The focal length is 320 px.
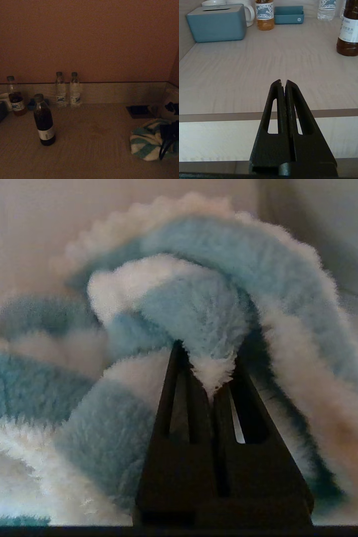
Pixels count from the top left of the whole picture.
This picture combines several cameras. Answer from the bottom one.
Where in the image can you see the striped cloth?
(179, 322)

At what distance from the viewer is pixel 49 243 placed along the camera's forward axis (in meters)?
0.213

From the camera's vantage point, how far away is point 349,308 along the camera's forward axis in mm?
177

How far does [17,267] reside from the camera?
208mm

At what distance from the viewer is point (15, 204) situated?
0.217 meters

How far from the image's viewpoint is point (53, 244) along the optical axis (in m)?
0.213

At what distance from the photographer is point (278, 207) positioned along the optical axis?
18.8 cm

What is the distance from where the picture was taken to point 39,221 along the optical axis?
21.6cm
